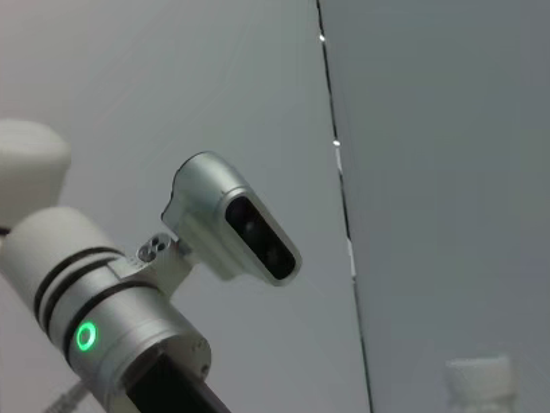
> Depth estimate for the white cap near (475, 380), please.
Approximately 15 inches
